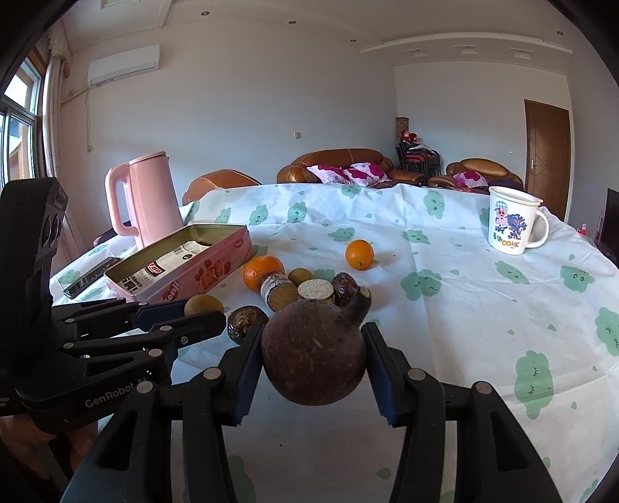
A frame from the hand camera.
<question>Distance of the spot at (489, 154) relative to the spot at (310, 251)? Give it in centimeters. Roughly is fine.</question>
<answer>430cm.</answer>
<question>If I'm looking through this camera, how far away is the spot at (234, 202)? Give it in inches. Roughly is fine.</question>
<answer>21in.</answer>
